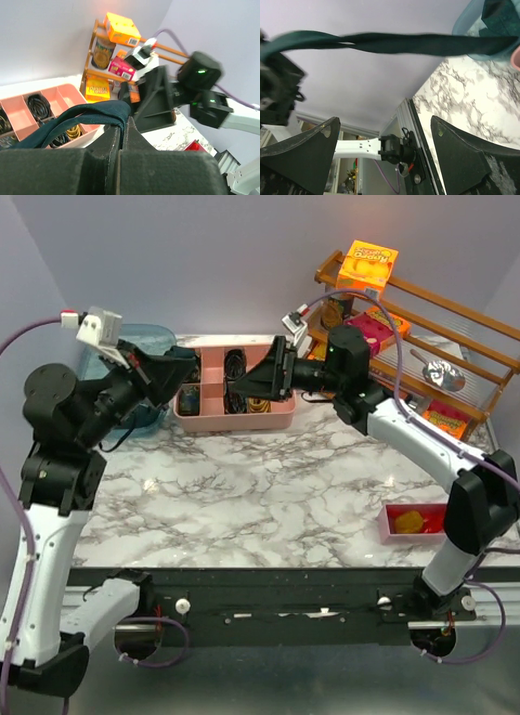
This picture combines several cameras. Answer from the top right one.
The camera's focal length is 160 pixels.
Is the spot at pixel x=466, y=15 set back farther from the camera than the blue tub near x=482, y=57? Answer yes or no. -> yes
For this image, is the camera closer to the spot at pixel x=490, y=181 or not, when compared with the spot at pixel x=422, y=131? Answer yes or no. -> yes
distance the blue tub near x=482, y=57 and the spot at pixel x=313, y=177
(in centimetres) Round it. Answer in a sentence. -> The distance separating the blue tub near x=482, y=57 and the spot at pixel x=313, y=177 is roughly 43 cm.
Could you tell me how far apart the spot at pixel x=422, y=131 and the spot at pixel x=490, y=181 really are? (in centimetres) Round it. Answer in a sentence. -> The direct distance between the spot at pixel x=422, y=131 and the spot at pixel x=490, y=181 works out to 57 cm.
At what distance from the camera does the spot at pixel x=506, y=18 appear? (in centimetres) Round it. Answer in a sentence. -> The image puts the spot at pixel x=506, y=18 at a depth of 45 cm.
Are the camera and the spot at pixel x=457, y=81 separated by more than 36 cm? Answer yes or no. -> yes
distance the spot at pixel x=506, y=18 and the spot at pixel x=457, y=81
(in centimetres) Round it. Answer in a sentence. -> The spot at pixel x=506, y=18 and the spot at pixel x=457, y=81 are 22 cm apart.
